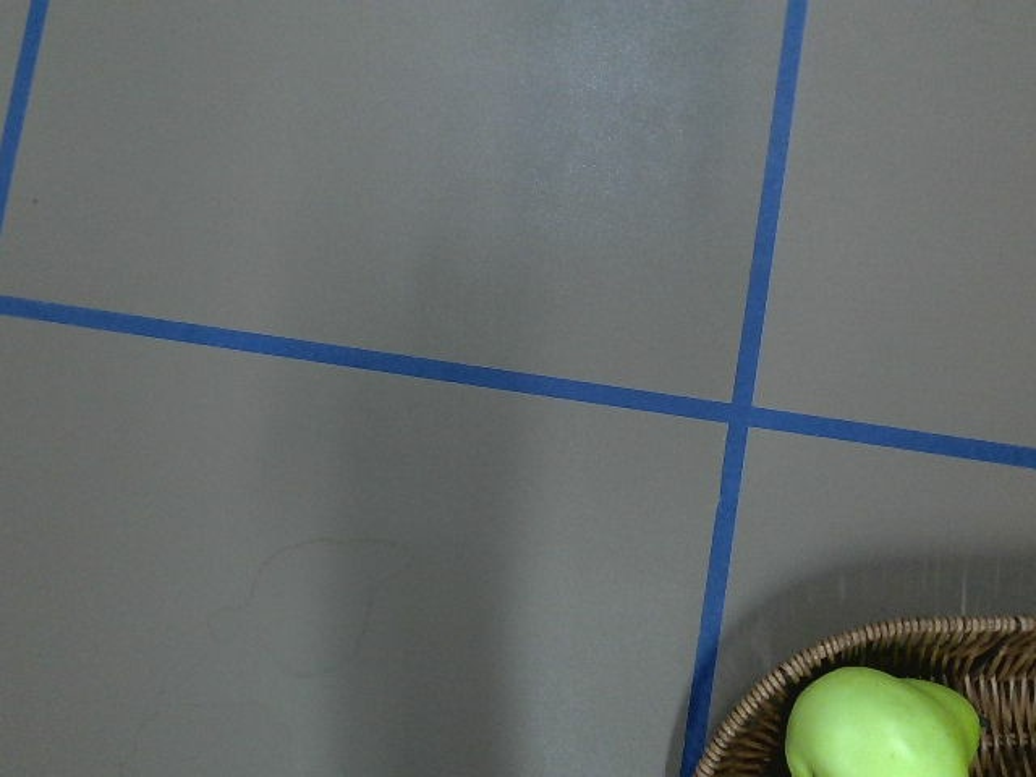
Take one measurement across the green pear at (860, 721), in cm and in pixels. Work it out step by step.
Actual span ≈ 8.0 cm
Edge pixels: (789, 721), (978, 721)
Span in the image = 978 − 789 = 189 px
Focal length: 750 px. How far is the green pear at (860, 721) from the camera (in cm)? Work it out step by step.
Distance from the camera = focal length × actual span / span in the image = 750 × 8.0 / 189 = 31.7 cm
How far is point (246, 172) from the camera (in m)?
0.391
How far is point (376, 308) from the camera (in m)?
0.385
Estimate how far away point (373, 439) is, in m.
0.381
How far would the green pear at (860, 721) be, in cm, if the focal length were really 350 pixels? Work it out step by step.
Distance from the camera = focal length × actual span / span in the image = 350 × 8.0 / 189 = 14.8 cm
